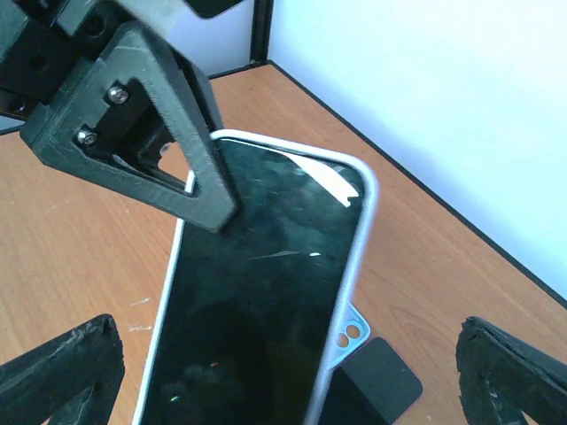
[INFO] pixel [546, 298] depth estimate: 45.5 centimetres
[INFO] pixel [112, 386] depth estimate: 9.1 centimetres
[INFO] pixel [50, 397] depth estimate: 6.8 centimetres
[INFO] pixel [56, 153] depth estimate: 13.3 centimetres
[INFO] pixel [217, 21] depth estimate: 66.9 centimetres
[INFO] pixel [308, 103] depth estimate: 65.5 centimetres
